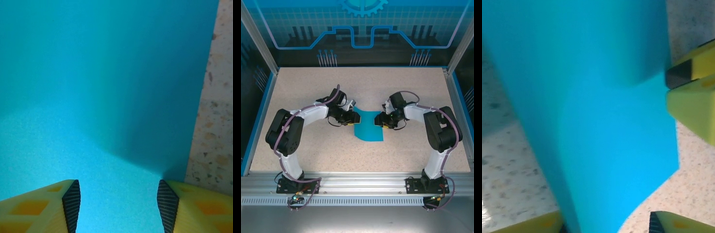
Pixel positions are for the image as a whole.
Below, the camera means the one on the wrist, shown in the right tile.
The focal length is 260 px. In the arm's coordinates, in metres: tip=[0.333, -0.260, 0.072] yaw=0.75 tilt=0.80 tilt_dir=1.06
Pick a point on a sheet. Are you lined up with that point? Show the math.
Sheet: pixel (596, 102)
Going straight down, the gripper lands at: (531, 171)
Offset right in the image ~ 0.043 m
Offset up in the image ~ 0.033 m
Image right, in the arm's axes = (cos(yaw), sin(yaw)) = (cos(0.75), sin(0.75)) = (0.732, 0.682)
Image up, in the arm's axes = (-sin(yaw), cos(yaw)) = (-0.682, 0.732)
Move = offset right * image right + offset up * image up = 0.043 * (0.732, 0.682) + 0.033 * (-0.682, 0.732) = (0.009, 0.053) m
Goal = tip + move = (0.333, -0.260) + (0.009, 0.053) = (0.342, -0.207) m
Distance to move = sqrt(0.009**2 + 0.053**2) = 0.054 m
Lined up (within 0.02 m)? 0.054 >= 0.02, so no
